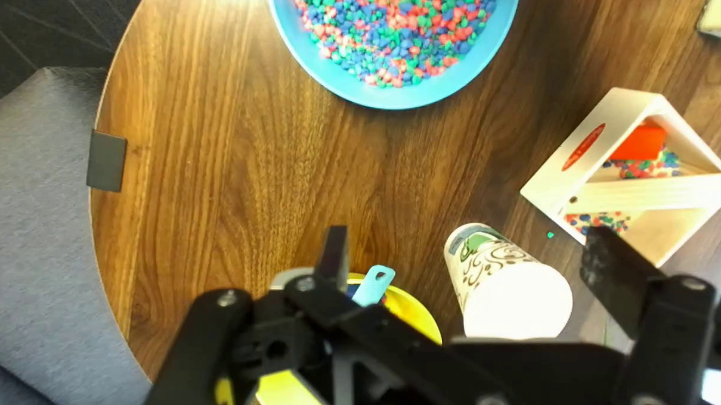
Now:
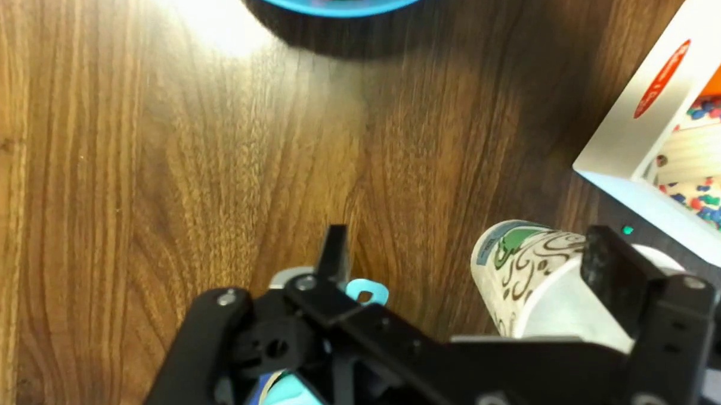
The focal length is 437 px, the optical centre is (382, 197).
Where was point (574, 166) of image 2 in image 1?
[521, 191]
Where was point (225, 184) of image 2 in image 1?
[285, 186]
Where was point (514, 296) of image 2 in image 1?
[469, 283]
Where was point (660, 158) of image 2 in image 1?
[574, 198]
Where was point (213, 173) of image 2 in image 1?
[278, 179]
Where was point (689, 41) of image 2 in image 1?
[603, 124]
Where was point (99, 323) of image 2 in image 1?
[191, 270]
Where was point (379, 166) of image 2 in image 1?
[391, 182]
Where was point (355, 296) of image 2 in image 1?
[375, 274]
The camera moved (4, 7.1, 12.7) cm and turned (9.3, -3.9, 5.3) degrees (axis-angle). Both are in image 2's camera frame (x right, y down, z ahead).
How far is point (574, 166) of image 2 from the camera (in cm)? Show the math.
Same point in image 1: (521, 191)
Lens distortion: small
With the camera's turn undone = (521, 191) rotated by (-9.3, 3.9, -5.3) degrees = (558, 248)
Shift in y = 248 − 166 = 82 px
Pixels from centre = 248 − 197 = 51 px
Depth = (focal length × move down − pixels from centre × move ahead) ÷ shift = (437 × 7.1 − 51 × 12.7) ÷ 82 = (3102.7 − 647.7) ÷ 82 = 2455 ÷ 82 = 29.9 cm
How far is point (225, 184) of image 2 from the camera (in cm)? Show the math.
Same point in image 1: (285, 186)
Lens distortion: small
With the camera's turn undone = (285, 186) rotated by (-9.3, 3.9, -5.3) degrees = (318, 265)
Shift in x = 318 − 225 = 93 px
Pixels from centre = 318 − 382 = -64 px
Depth = (focal length × move right − pixels from centre × move ahead) ÷ shift = (437 × 4 − (-64) × 12.7) ÷ 93 = (1748 − (-812.8)) ÷ 93 = 2560.8 ÷ 93 = 27.5 cm
